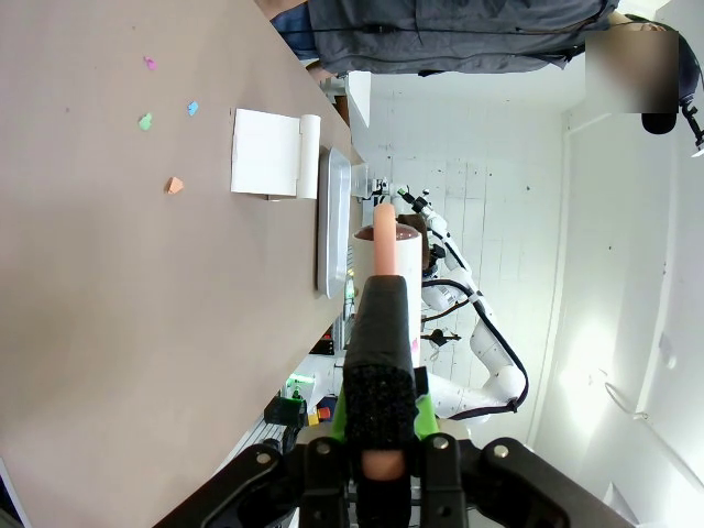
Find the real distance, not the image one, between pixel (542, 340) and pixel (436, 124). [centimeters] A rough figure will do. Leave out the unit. 245
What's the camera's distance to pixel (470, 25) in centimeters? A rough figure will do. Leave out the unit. 63
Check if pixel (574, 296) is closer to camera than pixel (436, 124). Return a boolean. true
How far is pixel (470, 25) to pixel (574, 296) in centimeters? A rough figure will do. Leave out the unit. 328
